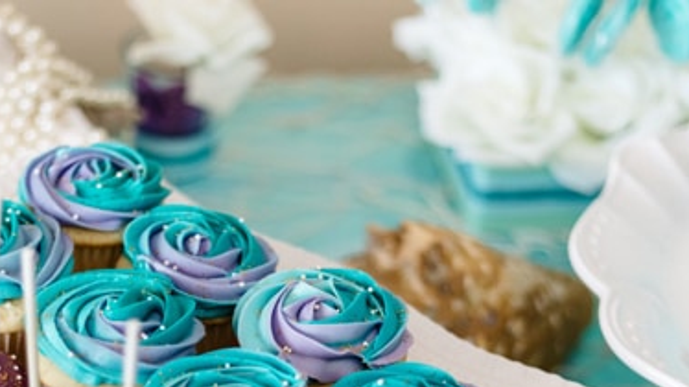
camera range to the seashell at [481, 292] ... 1.012 m
